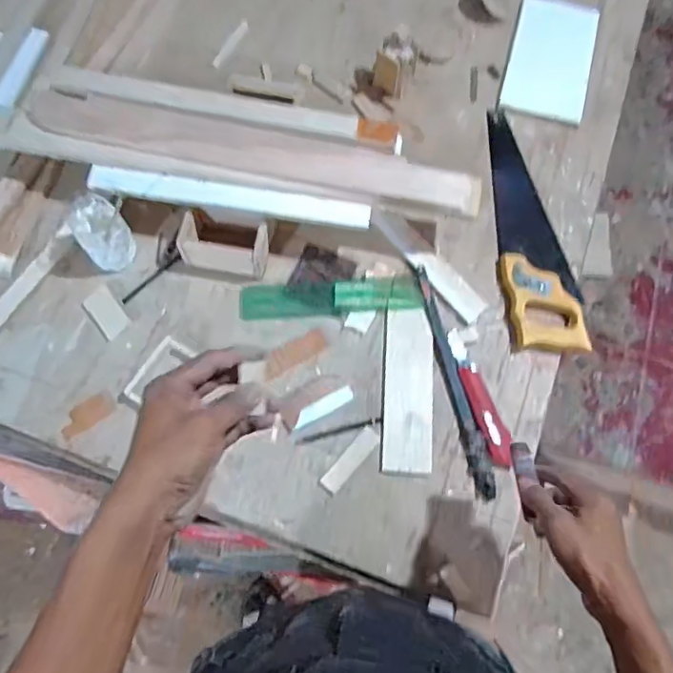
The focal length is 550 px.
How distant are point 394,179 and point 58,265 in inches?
18.44

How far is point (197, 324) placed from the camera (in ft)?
2.461

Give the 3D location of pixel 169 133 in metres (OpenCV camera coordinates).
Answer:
(-0.222, -0.269, 0.736)

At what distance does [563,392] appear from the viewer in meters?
1.362

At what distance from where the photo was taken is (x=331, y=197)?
74.3 centimetres

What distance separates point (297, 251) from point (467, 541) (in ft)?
1.488

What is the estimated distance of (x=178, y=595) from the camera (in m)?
1.301

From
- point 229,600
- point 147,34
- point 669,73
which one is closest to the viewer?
point 147,34

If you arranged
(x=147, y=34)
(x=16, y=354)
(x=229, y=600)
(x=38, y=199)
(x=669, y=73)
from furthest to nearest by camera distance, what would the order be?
(x=669, y=73) → (x=229, y=600) → (x=147, y=34) → (x=38, y=199) → (x=16, y=354)

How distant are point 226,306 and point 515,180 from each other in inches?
19.20

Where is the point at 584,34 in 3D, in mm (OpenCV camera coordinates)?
(432, -525, 965)

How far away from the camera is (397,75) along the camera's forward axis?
83.6 cm

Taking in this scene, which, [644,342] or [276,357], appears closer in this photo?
[276,357]

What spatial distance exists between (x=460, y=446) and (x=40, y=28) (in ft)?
3.030

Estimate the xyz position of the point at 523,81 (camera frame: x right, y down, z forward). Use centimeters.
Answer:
(31.4, -42.8, 93.0)

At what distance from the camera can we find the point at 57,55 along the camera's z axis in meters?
0.858

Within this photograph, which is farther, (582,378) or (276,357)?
(582,378)

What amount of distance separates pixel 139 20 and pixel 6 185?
0.361m

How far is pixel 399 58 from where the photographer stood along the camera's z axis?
0.825 m

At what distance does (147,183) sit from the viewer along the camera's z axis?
721 millimetres

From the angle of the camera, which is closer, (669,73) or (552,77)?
(552,77)

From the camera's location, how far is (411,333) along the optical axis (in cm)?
75.2

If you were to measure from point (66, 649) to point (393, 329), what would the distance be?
529mm
